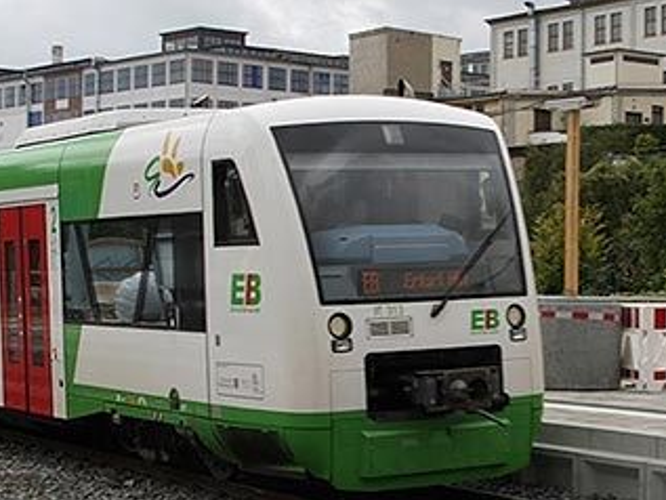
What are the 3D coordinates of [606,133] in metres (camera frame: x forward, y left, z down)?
(68.18, -11.45, -4.89)

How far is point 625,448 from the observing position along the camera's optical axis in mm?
12936

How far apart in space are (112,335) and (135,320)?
473 mm

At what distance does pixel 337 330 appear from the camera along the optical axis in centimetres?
1139

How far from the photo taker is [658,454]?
12.6 meters

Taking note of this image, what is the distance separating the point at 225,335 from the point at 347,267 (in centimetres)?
113

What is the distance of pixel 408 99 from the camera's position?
12.9m

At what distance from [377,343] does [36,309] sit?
16.1 ft

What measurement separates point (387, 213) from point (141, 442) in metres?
3.82

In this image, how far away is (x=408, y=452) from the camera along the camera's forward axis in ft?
38.1

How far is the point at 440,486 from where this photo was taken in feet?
43.5

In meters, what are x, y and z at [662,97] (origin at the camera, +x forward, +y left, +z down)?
(76.06, -15.44, -7.14)

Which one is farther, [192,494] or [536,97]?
[536,97]

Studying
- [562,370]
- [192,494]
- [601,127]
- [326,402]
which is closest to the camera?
[326,402]

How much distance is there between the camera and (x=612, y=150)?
6703 centimetres

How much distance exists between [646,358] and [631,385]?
0.41 metres

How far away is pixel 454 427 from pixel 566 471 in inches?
84.5

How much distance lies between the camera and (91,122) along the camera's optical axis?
15215mm

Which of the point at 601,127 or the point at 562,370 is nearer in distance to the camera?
the point at 562,370

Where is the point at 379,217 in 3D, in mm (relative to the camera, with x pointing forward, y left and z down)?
(11809, -334, -235)

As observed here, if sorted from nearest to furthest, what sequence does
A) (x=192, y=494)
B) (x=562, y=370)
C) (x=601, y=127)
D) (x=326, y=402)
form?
(x=326, y=402) → (x=192, y=494) → (x=562, y=370) → (x=601, y=127)

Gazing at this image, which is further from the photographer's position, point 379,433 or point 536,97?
point 536,97

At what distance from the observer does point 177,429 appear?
1313cm
